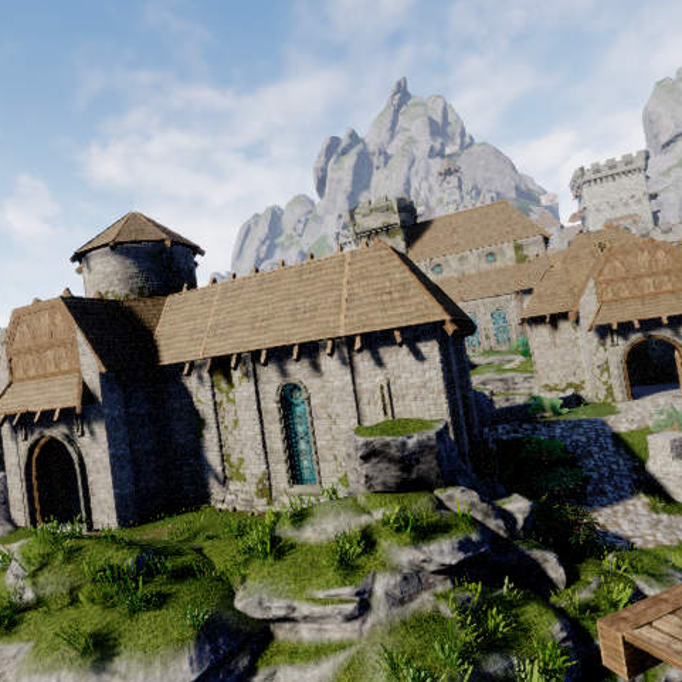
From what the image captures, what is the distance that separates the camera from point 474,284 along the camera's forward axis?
52.6 meters

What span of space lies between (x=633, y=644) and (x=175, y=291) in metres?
20.3

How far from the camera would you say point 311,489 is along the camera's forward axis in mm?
16403

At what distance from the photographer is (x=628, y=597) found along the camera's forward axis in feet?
37.4

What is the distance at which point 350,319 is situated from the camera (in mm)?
15606

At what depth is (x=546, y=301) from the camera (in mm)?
33098

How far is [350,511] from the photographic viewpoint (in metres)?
11.6

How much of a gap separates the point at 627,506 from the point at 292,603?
1491 cm

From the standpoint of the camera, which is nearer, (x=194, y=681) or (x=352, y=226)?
(x=194, y=681)

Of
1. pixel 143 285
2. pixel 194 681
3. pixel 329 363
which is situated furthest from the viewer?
pixel 143 285

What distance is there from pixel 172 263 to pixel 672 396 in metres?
29.4

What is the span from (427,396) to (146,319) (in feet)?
41.7

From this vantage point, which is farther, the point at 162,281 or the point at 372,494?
the point at 162,281

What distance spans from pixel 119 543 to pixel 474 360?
4127cm

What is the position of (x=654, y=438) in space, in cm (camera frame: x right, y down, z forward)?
(1283, 404, 2018)

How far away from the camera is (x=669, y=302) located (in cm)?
2781

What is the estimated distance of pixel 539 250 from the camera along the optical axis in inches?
2065

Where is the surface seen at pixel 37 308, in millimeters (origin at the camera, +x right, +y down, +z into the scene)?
(-12312, -1324, 17247)

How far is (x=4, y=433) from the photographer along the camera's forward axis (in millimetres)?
18222

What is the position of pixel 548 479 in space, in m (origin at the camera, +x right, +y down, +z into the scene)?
(8.55, 5.81, 19.99)

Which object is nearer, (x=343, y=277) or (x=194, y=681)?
(x=194, y=681)

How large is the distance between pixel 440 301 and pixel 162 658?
1278 cm

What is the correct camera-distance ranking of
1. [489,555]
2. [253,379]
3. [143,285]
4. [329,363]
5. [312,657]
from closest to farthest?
[312,657]
[489,555]
[329,363]
[253,379]
[143,285]
